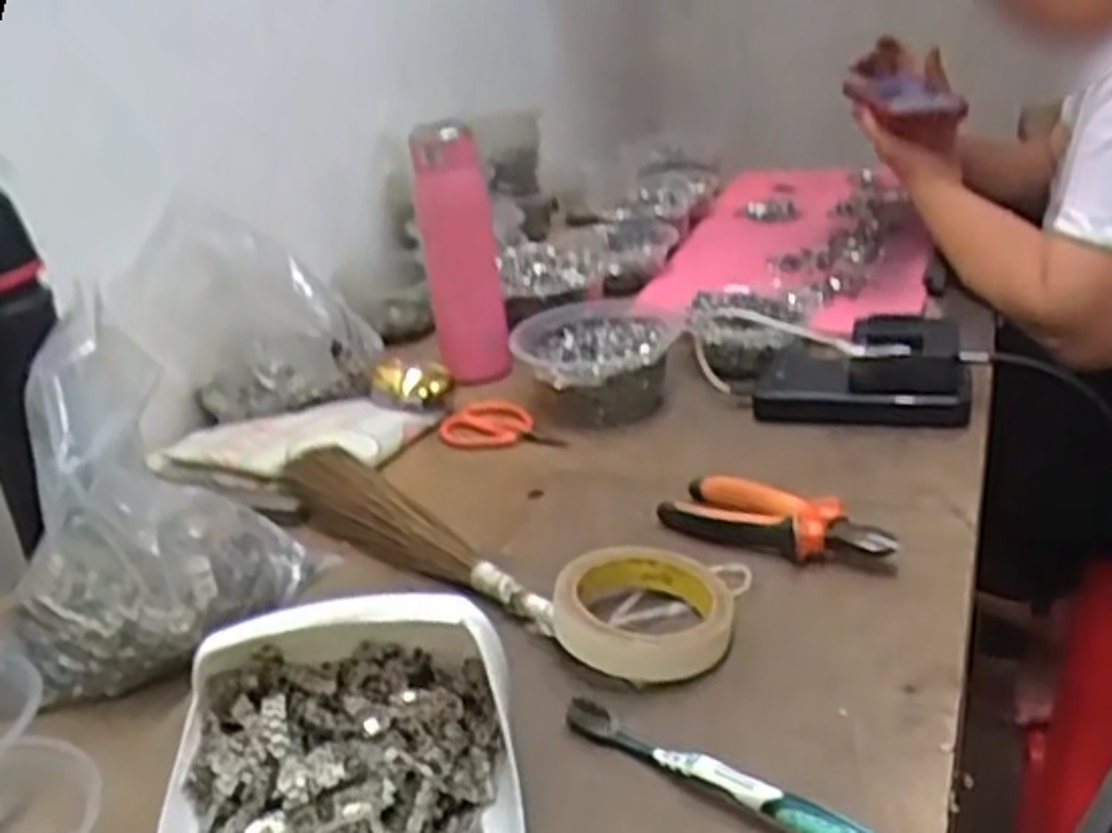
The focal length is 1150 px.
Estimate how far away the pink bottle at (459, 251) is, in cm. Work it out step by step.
Opposite edges: (440, 119), (478, 382)
Physical size ≈ 22.9 cm
Size in pixels = sqrt((478 - 440)^2 + (382 - 119)^2) = 266 px
Depth = focal length * physical size / size in pixels = 1150 * 22.9 / 266 = 99.0 cm
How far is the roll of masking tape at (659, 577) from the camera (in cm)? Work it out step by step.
Opposite edges: (551, 600), (735, 600)
Physical size ≈ 10.3 cm
Size in pixels = 735 - 551 = 184 px
Depth = focal length * physical size / size in pixels = 1150 * 10.3 / 184 = 64.4 cm
